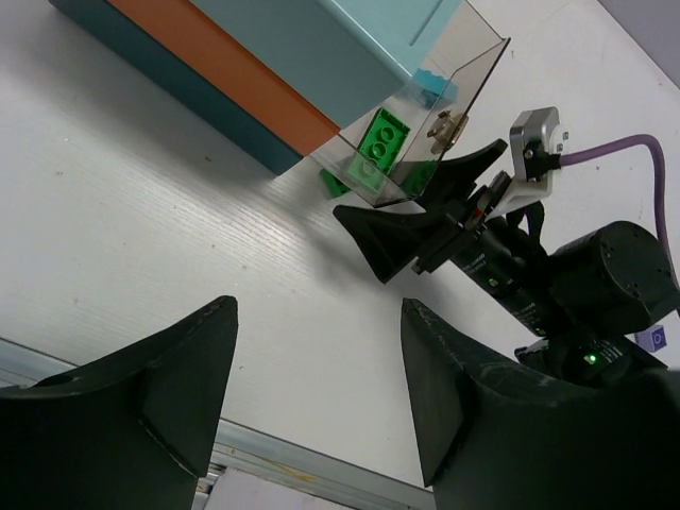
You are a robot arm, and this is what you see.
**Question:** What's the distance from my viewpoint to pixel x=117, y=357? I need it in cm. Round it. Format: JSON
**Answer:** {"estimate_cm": 9}

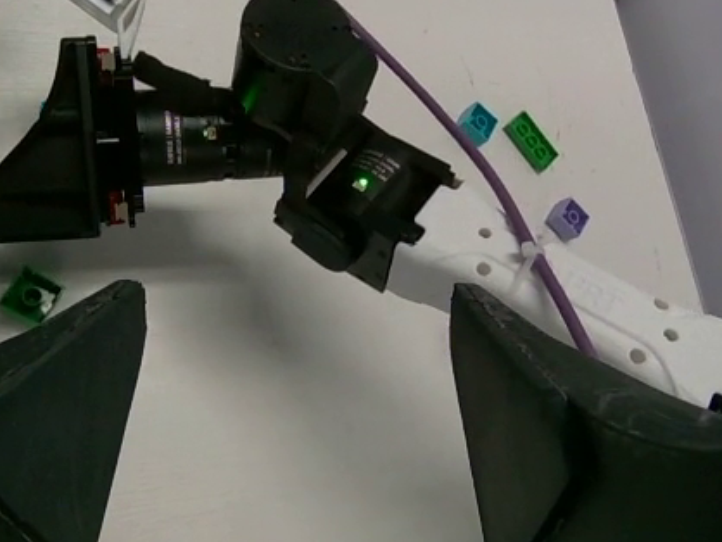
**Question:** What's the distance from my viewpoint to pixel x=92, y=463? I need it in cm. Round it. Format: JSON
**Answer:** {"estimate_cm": 12}

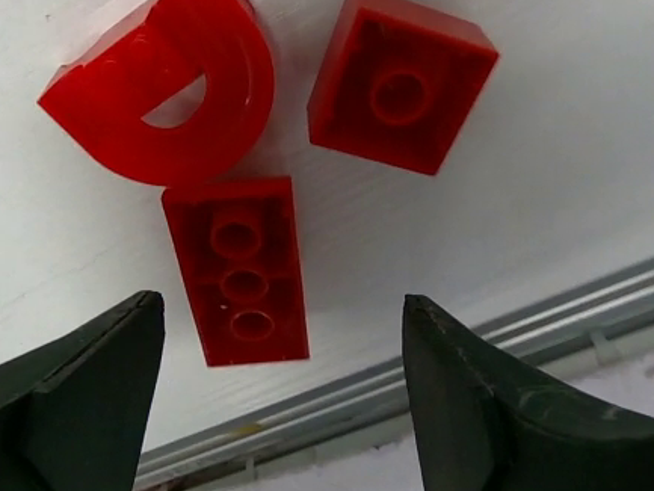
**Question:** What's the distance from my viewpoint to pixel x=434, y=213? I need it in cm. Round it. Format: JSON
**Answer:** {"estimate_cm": 18}

